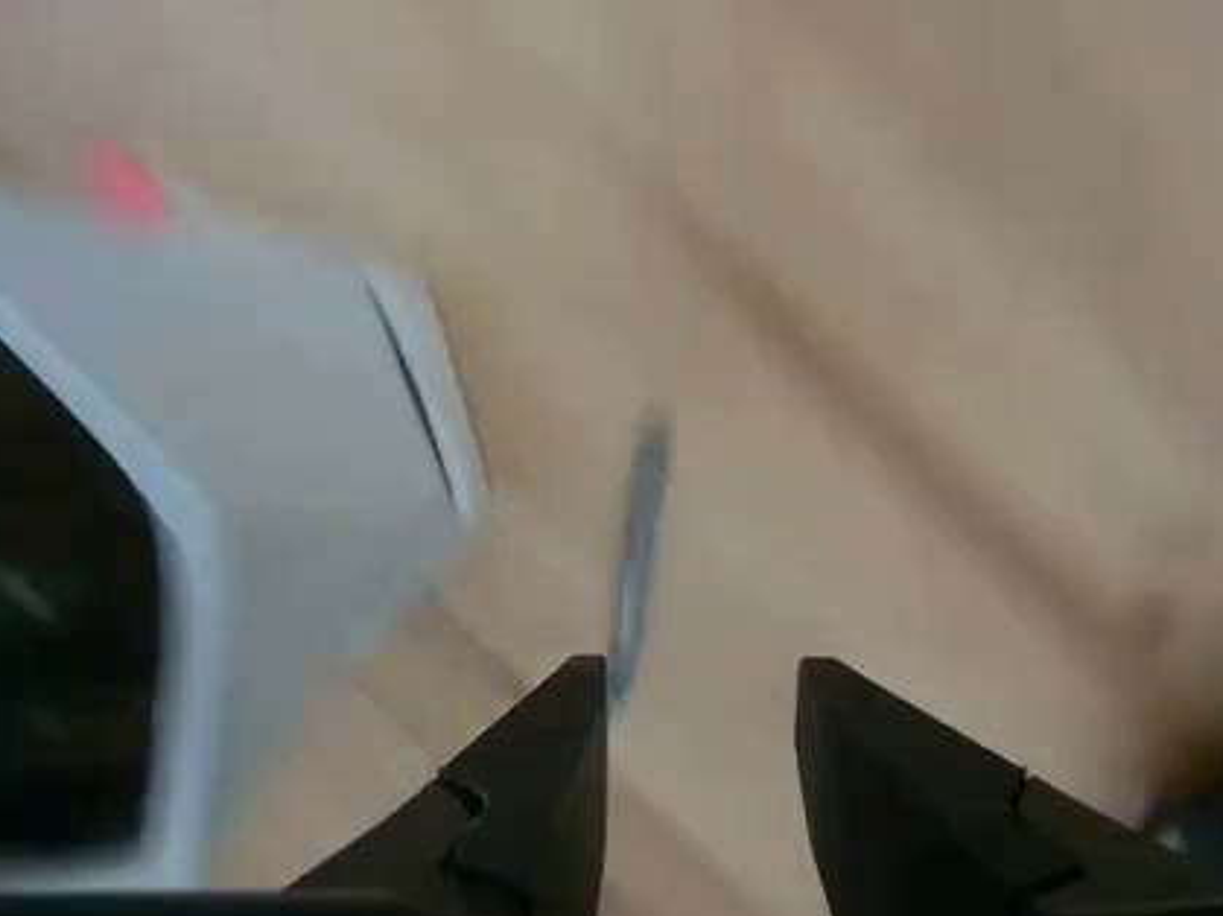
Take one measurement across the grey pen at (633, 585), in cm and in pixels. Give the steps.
Actual size ~ 8.9 cm
Edge pixels: (619, 702), (656, 412)
Size in the image = sqrt((656 - 619)**2 + (702 - 412)**2) = 292 px
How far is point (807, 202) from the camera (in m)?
0.24
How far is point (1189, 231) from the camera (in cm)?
22.1
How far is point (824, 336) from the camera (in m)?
0.24
